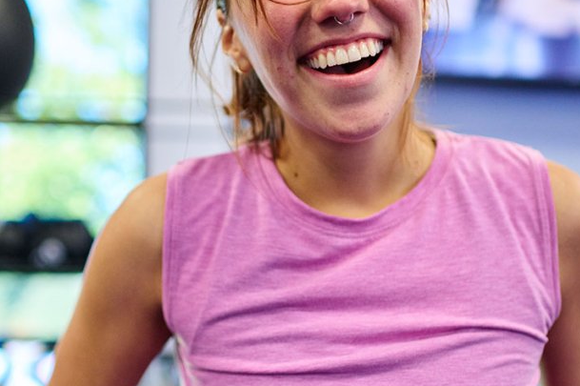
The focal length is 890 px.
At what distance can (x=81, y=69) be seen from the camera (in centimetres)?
412

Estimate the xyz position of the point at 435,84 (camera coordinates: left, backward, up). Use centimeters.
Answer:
(-59, -372, 44)

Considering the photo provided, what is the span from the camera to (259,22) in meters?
0.88

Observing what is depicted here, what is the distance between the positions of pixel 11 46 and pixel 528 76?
223 centimetres

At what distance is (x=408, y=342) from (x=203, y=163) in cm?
29

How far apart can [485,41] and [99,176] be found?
5.71 feet

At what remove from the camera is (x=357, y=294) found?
879 mm

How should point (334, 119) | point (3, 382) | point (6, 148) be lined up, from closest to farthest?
point (334, 119), point (3, 382), point (6, 148)

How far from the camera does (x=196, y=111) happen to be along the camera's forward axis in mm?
3721

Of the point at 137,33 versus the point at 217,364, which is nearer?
the point at 217,364

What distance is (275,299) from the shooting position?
0.88 metres

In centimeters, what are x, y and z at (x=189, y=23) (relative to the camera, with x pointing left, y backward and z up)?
(44, -389, 73)

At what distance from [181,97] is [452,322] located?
312 centimetres

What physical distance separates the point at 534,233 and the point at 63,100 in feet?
9.27

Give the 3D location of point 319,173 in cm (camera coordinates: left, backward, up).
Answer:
(-3, -95, 2)

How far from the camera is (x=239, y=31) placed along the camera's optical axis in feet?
3.06

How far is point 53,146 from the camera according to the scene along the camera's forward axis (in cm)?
396

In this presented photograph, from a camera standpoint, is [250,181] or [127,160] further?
[127,160]

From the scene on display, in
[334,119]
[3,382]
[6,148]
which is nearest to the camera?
[334,119]

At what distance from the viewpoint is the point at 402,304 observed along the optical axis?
0.88 metres

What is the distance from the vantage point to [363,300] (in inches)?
34.7

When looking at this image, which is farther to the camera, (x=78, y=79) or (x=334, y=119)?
(x=78, y=79)

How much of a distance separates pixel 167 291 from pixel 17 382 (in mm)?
2741
